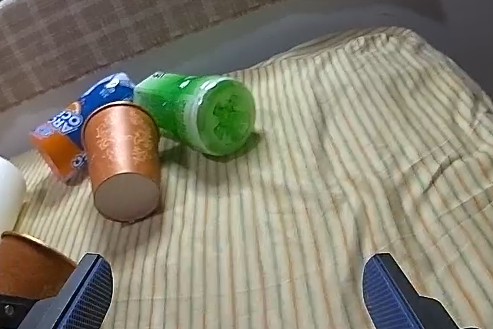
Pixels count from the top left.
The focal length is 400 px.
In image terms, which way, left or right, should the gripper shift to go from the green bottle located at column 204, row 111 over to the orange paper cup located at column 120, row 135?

left

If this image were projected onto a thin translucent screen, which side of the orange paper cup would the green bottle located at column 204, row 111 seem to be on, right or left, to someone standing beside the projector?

right

